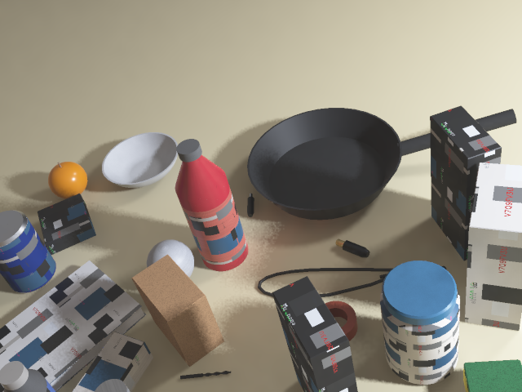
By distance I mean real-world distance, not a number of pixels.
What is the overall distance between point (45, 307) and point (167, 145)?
0.359 meters

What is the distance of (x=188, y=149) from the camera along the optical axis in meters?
0.792

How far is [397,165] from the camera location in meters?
0.931

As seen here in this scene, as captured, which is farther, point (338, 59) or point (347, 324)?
point (338, 59)

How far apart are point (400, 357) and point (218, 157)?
0.522 m

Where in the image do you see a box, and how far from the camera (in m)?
(179, 309), 0.746 m

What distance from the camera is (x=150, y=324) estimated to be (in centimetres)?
86.6

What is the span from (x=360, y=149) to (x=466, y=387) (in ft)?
1.460

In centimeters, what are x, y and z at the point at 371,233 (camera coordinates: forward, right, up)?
(90.7, 15.8, -5.3)

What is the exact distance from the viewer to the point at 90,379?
0.774 metres

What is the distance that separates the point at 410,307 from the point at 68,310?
1.595ft

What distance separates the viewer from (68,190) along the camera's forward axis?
1.060 m

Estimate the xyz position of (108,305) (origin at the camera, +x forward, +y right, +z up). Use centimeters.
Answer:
(87.8, -21.1, -15.1)

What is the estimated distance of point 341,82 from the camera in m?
1.190

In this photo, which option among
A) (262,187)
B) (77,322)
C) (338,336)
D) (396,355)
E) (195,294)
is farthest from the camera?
(262,187)

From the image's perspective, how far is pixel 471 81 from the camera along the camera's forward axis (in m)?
1.115

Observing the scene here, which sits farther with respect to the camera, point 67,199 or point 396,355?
point 67,199

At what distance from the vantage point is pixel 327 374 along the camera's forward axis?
60.7 cm
